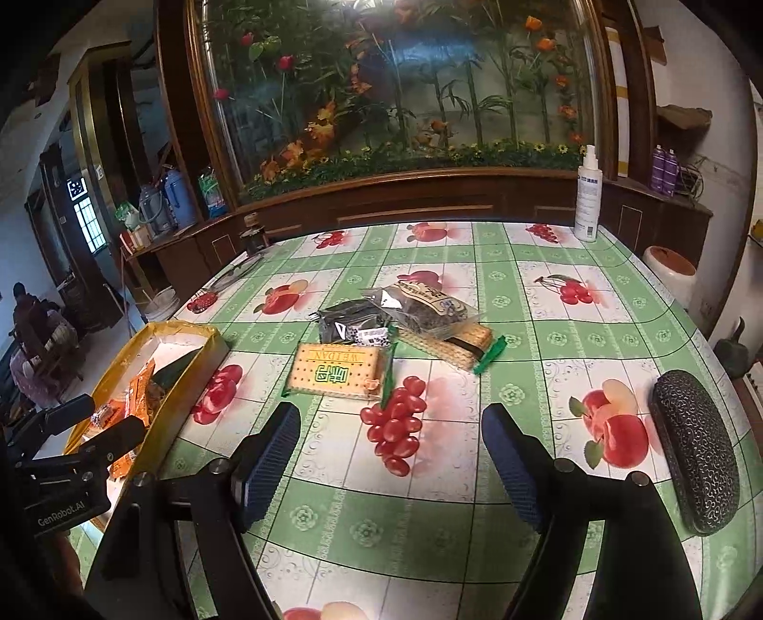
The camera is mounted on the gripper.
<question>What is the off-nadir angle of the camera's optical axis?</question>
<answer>55°</answer>
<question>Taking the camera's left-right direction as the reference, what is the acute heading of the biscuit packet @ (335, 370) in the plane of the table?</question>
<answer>12°</answer>
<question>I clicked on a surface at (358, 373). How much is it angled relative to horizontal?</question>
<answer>21°</answer>
